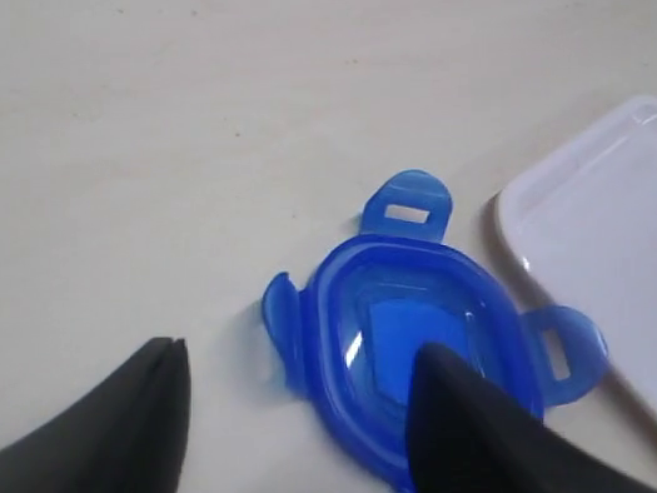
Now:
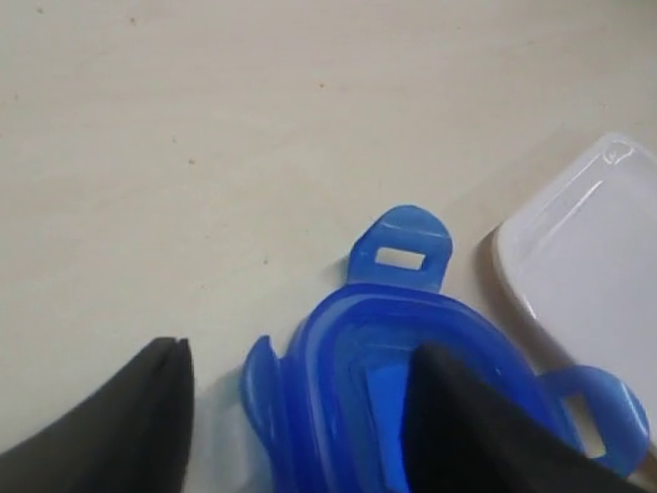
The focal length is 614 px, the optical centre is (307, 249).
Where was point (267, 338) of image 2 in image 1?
[285, 274]
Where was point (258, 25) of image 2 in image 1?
[299, 7]
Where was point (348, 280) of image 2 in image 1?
[361, 231]
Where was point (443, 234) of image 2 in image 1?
[446, 195]
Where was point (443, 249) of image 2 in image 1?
[445, 207]
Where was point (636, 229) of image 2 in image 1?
[651, 187]
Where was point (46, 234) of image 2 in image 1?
[126, 194]
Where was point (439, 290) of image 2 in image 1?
[441, 241]
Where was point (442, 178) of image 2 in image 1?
[459, 142]
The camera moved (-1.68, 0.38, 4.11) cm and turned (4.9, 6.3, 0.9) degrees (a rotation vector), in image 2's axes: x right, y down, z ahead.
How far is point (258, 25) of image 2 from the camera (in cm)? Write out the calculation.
Same point in image 1: (299, 7)
Lens distortion: small
Corrected for the turn = (299, 7) rotated by (-4.9, -6.3, -0.9) degrees = (229, 65)
Shift in y = 65 - 25 = 40 px
Pixels from centre = 65 - 249 = -184 px
Depth = (focal length * move down - pixels from centre * move ahead) / shift = (614 * 0.38 - (-184) * 4.11) / 40 = (233.32 - (-756.24)) / 40 = 989.56 / 40 = 24.7 cm
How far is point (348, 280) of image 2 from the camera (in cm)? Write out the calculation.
Same point in image 1: (361, 231)
Lens distortion: small
Corrected for the turn = (361, 231) rotated by (-4.9, -6.3, -0.9) degrees = (293, 283)
Shift in x = 293 - 348 = -55 px
Pixels from centre = 293 - 307 = -14 px
Depth = (focal length * move right - pixels from centre * move ahead) / shift = (614 * (-1.68) - (-14) * 4.11) / (-55) = (-1031.52 - (-57.54)) / (-55) = -973.98 / (-55) = 17.7 cm
